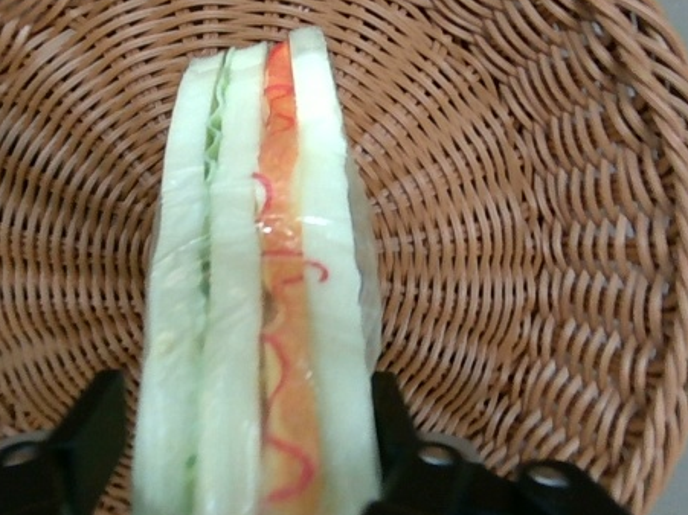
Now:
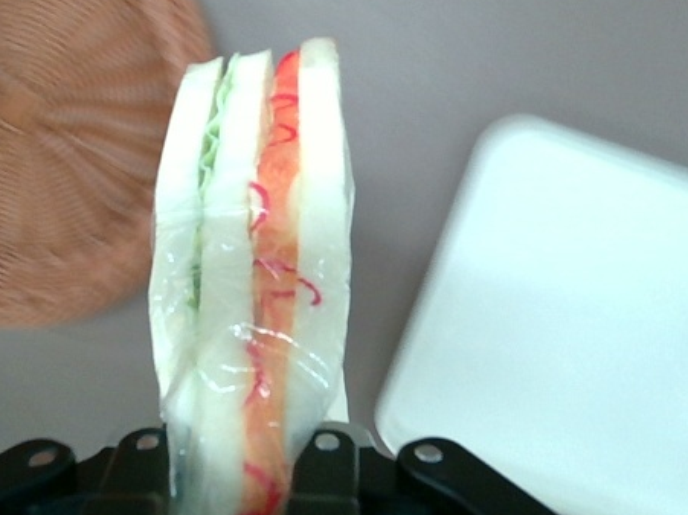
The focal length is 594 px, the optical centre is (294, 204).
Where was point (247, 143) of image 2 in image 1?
moved
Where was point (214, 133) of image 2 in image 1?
moved
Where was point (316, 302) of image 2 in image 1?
moved
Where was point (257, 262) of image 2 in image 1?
moved
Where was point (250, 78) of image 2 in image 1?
moved
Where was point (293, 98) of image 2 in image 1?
moved
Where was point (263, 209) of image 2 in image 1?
moved
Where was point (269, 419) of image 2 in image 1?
moved
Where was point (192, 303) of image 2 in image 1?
moved
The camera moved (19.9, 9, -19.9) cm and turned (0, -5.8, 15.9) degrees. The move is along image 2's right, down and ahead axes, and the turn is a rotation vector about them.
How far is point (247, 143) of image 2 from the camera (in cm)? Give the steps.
In image 1: it moved, so can't triangulate
Estimated depth ≈ 14.4 cm
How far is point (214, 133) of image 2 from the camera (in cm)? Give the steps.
In image 1: it moved, so can't triangulate
Estimated depth ≈ 15.1 cm
